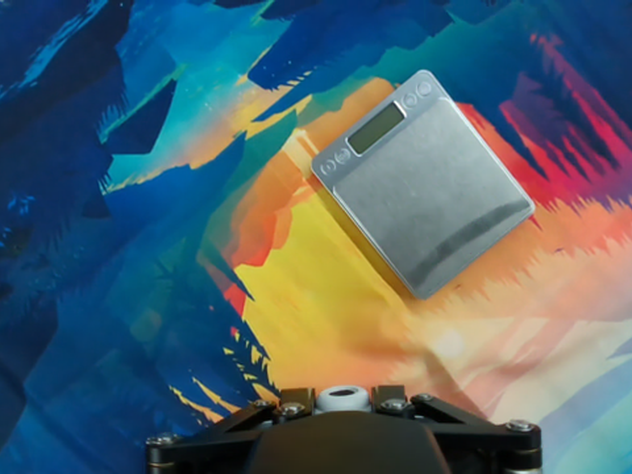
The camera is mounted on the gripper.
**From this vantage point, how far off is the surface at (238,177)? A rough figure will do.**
Approximately 43 centimetres.

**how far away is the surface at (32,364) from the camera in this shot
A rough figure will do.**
Approximately 44 centimetres.

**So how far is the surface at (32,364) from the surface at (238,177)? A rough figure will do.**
Approximately 20 centimetres.

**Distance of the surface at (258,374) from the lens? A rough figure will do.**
Approximately 43 centimetres.

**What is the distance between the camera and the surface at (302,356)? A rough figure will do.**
Approximately 43 centimetres.

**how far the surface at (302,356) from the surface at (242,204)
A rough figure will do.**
Approximately 12 centimetres.

